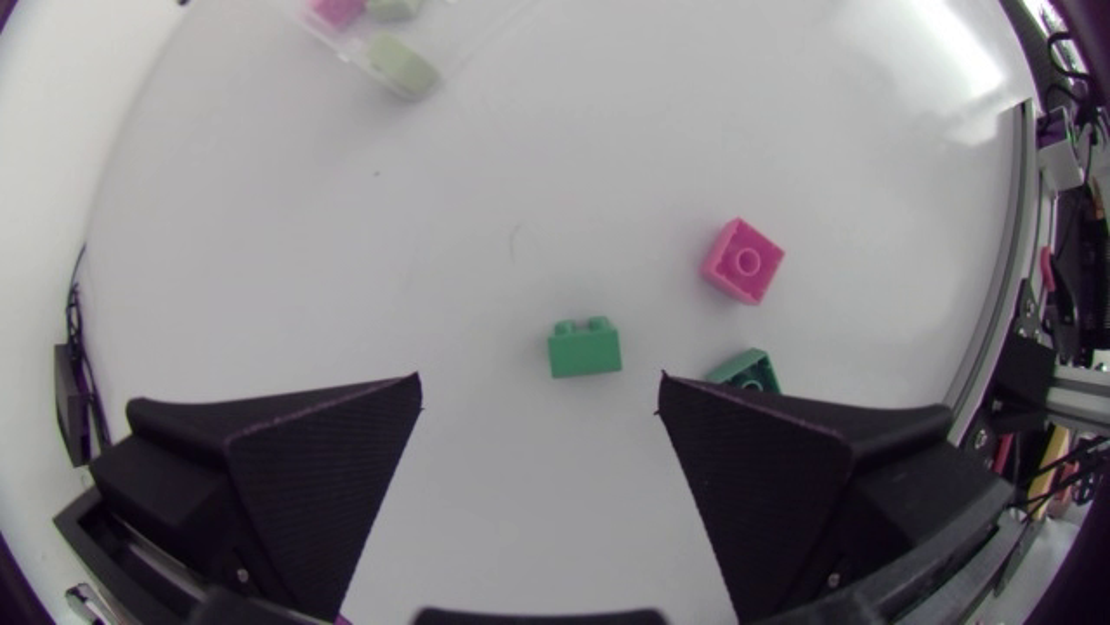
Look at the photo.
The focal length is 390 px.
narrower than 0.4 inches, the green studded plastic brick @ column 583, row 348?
No
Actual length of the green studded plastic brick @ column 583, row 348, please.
~1.2 inches
